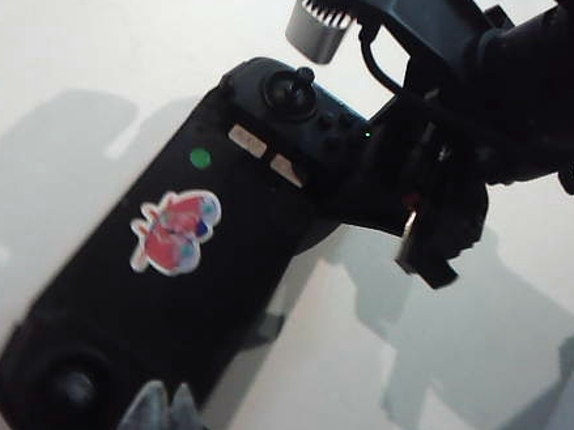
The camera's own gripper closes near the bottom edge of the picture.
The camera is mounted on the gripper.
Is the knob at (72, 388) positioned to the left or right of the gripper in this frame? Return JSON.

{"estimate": "left"}

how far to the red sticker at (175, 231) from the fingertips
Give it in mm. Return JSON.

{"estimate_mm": 171}

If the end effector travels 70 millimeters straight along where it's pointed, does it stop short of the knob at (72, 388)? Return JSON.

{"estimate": true}

